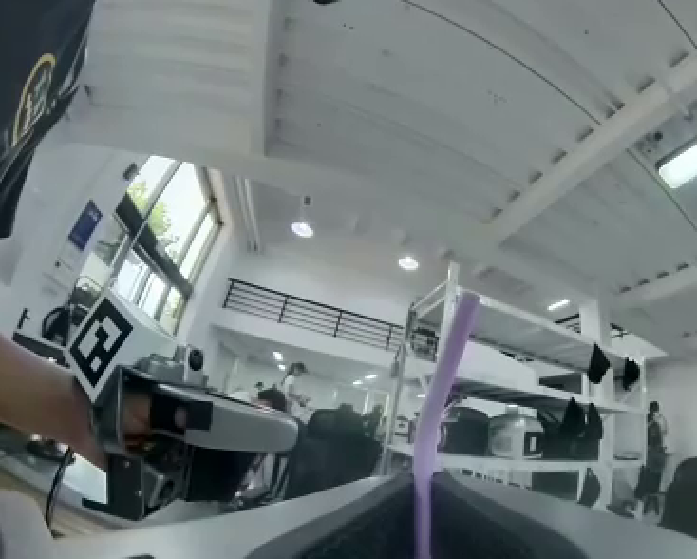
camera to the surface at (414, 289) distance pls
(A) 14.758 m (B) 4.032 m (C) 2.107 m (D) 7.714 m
D
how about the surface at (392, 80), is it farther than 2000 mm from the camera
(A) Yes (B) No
B
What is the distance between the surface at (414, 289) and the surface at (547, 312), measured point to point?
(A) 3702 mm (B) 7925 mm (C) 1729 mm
A
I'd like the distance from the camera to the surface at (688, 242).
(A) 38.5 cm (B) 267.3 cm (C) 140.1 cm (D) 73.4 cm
C
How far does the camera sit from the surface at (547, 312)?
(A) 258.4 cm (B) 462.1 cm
B
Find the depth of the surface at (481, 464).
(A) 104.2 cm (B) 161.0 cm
A
